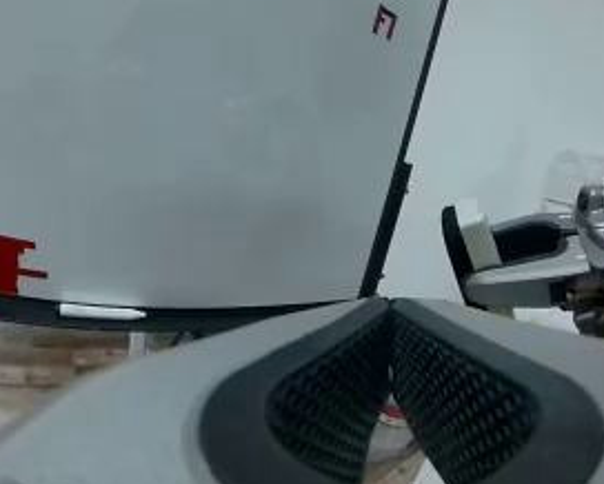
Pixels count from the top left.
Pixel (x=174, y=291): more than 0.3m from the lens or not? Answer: Yes
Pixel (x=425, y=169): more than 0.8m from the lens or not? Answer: Yes
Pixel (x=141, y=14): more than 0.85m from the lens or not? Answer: No
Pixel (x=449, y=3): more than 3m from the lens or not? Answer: No
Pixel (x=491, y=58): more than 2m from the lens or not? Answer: No
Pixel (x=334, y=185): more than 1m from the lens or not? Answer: No
